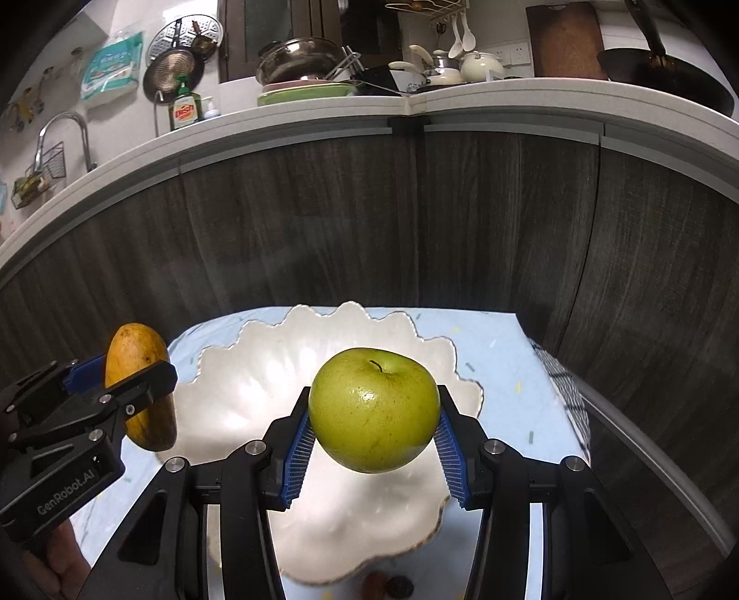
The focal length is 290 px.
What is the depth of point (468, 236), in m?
0.467
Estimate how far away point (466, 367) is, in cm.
31.9
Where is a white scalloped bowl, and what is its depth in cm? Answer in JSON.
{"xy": [347, 519], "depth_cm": 18.4}
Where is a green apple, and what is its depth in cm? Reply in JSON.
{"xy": [373, 403], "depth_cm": 8.3}
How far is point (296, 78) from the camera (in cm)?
57.8
